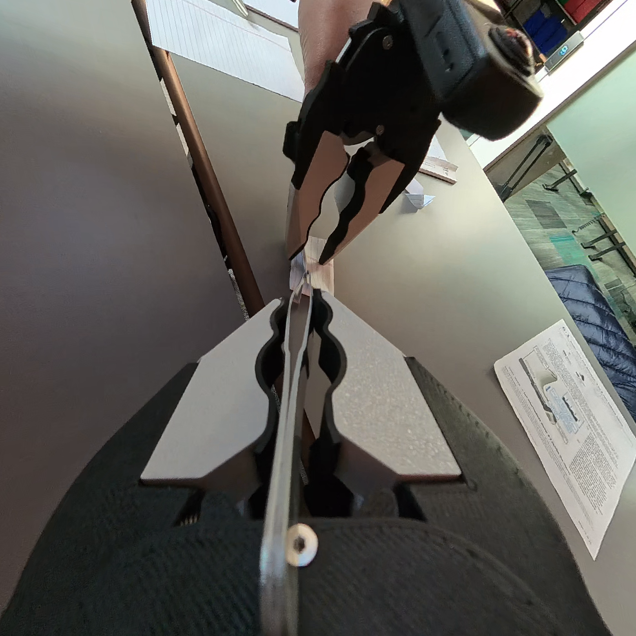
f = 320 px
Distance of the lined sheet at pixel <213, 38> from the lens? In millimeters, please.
The camera is separated from the lined sheet at pixel <213, 38> by 359 mm.
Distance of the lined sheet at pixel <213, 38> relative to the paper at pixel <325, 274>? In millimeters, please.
The paper at pixel <325, 274> and the lined sheet at pixel <213, 38> sit about 310 mm from each other.
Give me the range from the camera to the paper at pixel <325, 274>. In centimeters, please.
From where the picture was taken, the paper at pixel <325, 274> is about 29.1 cm away.
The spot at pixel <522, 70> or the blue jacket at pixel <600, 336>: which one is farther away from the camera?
Seen from the camera, of the spot at pixel <522, 70> and the blue jacket at pixel <600, 336> the further one is the blue jacket at pixel <600, 336>.
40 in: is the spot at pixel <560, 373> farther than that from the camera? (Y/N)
N.
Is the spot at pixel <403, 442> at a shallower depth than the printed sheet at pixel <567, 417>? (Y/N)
Y.
